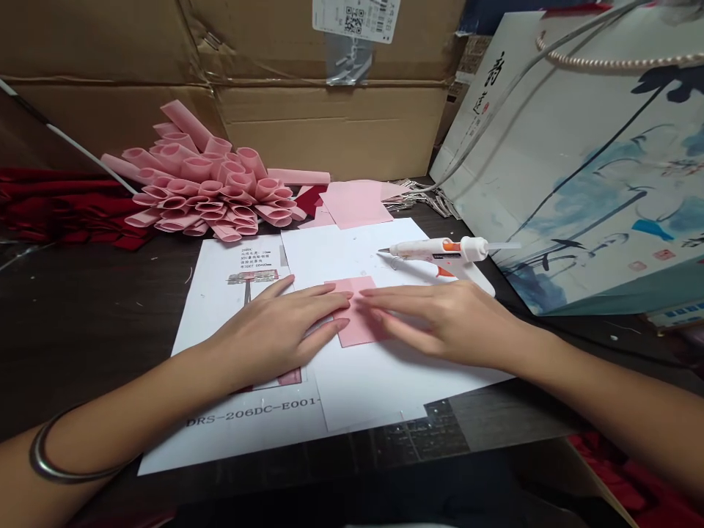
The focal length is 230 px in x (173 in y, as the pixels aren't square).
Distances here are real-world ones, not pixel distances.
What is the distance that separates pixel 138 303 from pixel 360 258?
25.9cm

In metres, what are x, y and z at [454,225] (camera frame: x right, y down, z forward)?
(0.163, -0.081, 0.382)

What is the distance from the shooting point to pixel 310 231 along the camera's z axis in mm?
344

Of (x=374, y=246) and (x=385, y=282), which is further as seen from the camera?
(x=374, y=246)

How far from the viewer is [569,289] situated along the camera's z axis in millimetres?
231

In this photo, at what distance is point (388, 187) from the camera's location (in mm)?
407

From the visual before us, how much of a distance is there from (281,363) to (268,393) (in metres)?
0.048

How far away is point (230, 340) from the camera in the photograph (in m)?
0.175

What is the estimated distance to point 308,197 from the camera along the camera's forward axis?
381 mm

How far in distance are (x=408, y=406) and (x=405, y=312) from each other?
0.352ft

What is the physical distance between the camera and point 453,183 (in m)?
0.416

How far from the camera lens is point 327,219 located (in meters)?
0.360

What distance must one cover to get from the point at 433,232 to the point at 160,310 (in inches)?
14.79

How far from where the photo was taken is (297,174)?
381 millimetres

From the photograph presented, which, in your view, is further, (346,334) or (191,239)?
(191,239)

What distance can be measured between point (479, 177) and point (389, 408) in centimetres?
39.3

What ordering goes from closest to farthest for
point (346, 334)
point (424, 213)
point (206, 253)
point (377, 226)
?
1. point (346, 334)
2. point (206, 253)
3. point (377, 226)
4. point (424, 213)

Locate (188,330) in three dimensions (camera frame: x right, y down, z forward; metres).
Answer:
(-0.165, 0.088, 0.230)

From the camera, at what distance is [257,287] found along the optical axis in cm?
27.1

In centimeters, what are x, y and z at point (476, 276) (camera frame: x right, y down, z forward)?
(13.1, 1.7, 25.4)

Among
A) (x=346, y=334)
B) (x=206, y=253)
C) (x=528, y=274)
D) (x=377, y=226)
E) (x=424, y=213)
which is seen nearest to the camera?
(x=346, y=334)

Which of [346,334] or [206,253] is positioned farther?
[206,253]

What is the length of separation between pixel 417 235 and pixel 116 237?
1.375 feet
